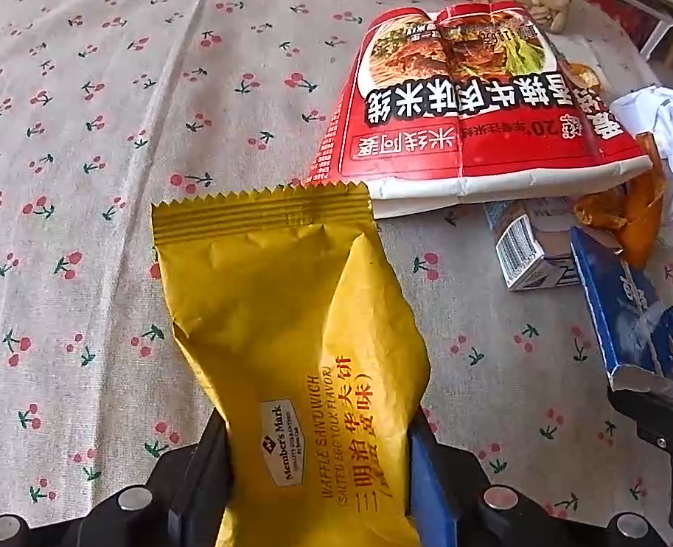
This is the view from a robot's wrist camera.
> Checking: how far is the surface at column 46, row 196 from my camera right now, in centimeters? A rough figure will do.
19
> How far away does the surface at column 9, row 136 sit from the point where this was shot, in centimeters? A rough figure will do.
20
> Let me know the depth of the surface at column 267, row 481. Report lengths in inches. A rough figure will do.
4
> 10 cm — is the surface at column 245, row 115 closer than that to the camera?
no
